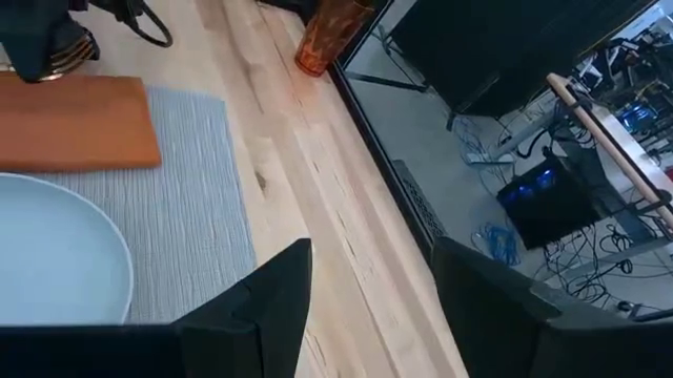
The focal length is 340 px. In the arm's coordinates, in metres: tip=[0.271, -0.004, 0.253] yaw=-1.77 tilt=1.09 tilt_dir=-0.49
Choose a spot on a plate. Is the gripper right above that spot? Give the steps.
Plate: pixel (66, 268)
Where the gripper would land: (202, 375)
Offset right in the picture ≈ -0.129 m
Offset up in the picture ≈ 0.069 m
Picture right, in the arm's axes = (cos(yaw), sin(yaw)) = (cos(-1.77), sin(-1.77)) = (-0.198, -0.980)
Picture up, in the arm's axes = (-sin(yaw), cos(yaw)) = (0.980, -0.198)
Move = offset right · picture right + offset up · picture up = -0.129 · (-0.198, -0.980) + 0.069 · (0.980, -0.198) = (0.093, 0.113) m
New position = tip + move = (0.271, -0.004) + (0.093, 0.113) = (0.364, 0.109) m
Length of the move = √(0.093² + 0.113²) = 0.146 m
Lined up (within 0.02 m)? 0.146 ≥ 0.02, so no
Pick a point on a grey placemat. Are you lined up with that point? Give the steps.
Grey placemat: pixel (171, 204)
Where the gripper would land: (202, 375)
Offset right in the picture ≈ -0.070 m
Offset up in the picture ≈ 0.158 m
Picture right, in the arm's axes = (cos(yaw), sin(yaw)) = (cos(-1.77), sin(-1.77)) = (-0.198, -0.980)
Picture up, in the arm's axes = (-sin(yaw), cos(yaw)) = (0.980, -0.198)
Move = offset right · picture right + offset up · picture up = -0.070 · (-0.198, -0.980) + 0.158 · (0.980, -0.198) = (0.169, 0.037) m
New position = tip + move = (0.271, -0.004) + (0.169, 0.037) = (0.440, 0.033) m
Length of the move = √(0.169² + 0.037²) = 0.173 m
Lined up (within 0.02 m)? 0.173 ≥ 0.02, so no
